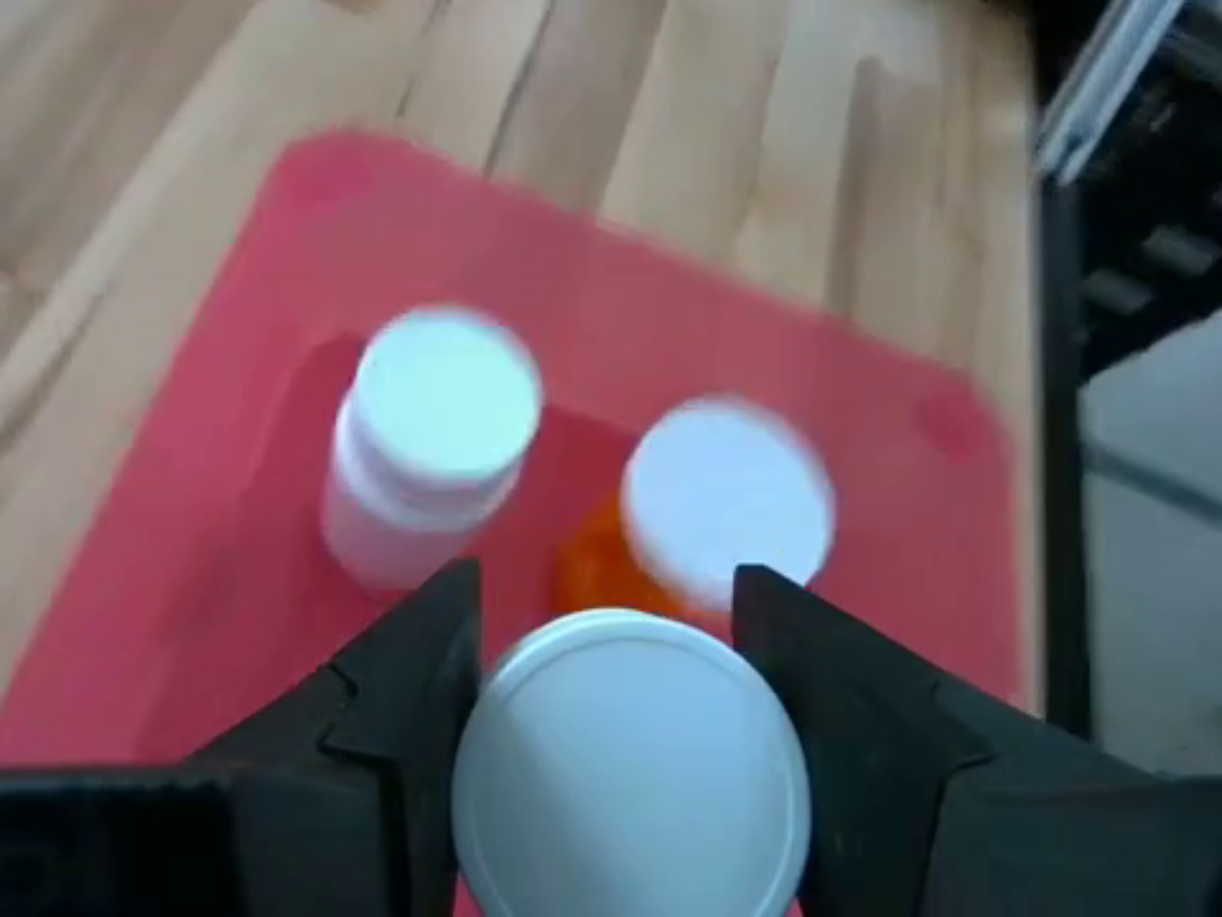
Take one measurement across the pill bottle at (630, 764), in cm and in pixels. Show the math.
Actual span ≈ 3.3 cm
Edge pixels: (456, 764), (803, 764)
Apparent span = 803 - 456 = 347 px
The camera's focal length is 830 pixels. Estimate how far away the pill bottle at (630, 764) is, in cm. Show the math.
Depth = focal length × actual span / apparent span = 830 × 3.3 / 347 = 7.9 cm
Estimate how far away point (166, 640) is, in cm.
19.3
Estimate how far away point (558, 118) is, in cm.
29.8
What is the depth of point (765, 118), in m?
0.333
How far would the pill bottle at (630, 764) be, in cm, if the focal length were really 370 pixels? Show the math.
Depth = focal length × actual span / apparent span = 370 × 3.3 / 347 = 3.5 cm
